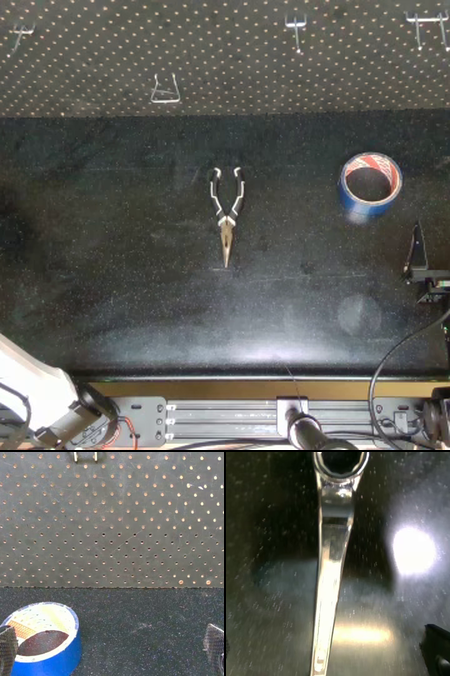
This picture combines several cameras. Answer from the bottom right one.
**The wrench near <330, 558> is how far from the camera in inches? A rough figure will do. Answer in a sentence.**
It's about 4 in away.

